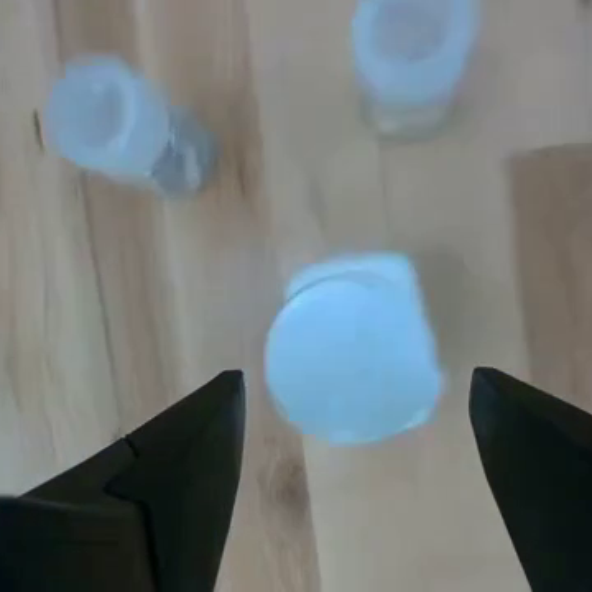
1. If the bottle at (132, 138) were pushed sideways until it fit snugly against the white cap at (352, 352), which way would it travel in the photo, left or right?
Right.
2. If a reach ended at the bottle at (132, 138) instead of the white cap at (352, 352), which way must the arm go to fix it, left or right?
Right.
